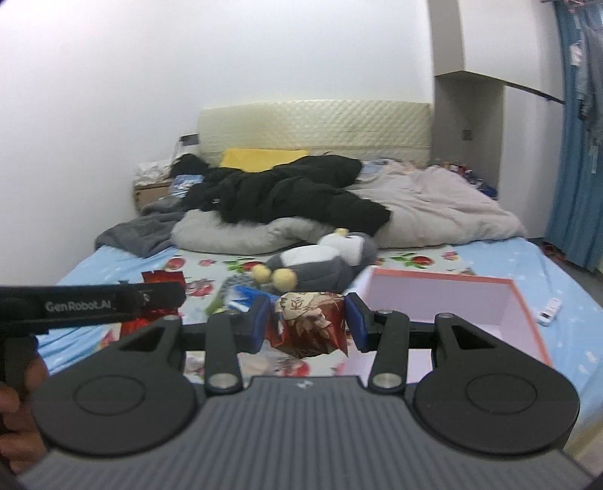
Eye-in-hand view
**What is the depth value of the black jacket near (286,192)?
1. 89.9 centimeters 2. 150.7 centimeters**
1.

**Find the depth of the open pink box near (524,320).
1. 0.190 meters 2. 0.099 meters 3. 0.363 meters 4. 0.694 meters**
3.

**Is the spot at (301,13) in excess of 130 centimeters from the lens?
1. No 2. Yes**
2.

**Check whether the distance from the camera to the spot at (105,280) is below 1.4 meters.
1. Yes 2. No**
1.

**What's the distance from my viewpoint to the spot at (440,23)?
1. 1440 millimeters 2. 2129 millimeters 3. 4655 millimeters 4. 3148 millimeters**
1.

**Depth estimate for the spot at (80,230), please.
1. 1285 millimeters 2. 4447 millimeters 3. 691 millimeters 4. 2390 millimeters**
1.

